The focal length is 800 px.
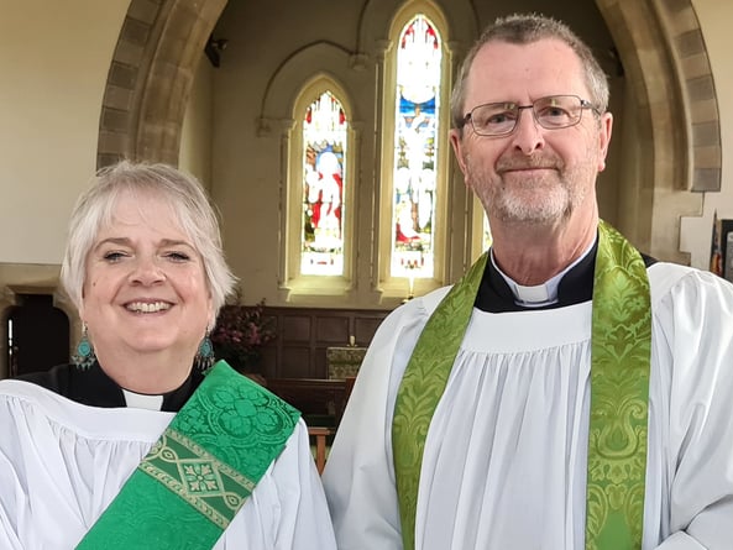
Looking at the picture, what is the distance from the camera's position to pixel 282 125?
9.72 metres

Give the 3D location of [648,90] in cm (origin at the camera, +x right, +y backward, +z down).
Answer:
(238, -679, -156)

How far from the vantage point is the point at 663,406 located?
1467mm

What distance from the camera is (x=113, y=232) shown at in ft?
5.00

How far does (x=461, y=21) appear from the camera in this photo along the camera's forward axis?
9709 mm

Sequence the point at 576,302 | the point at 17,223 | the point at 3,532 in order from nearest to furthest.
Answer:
the point at 3,532 → the point at 576,302 → the point at 17,223

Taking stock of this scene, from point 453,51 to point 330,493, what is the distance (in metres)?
8.74

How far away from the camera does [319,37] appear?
32.0 feet

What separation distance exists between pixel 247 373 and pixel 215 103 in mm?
3474

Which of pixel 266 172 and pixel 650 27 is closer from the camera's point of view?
pixel 650 27

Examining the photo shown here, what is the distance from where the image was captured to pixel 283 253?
32.1 feet

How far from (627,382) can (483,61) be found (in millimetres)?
674

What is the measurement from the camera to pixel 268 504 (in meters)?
1.58

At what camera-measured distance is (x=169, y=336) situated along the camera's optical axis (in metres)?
1.55

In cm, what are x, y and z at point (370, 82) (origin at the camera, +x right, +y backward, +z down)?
(4, -974, -235)

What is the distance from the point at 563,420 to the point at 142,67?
580 centimetres

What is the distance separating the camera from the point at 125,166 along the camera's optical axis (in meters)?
1.60

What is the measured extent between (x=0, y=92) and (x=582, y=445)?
6.18 metres

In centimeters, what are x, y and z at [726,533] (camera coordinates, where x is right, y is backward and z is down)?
(58, -130, 42)

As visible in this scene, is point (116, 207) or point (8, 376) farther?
point (8, 376)

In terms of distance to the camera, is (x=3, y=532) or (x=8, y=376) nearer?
(x=3, y=532)

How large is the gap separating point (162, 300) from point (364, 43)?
865cm

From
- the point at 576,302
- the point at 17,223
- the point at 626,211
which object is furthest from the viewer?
the point at 626,211
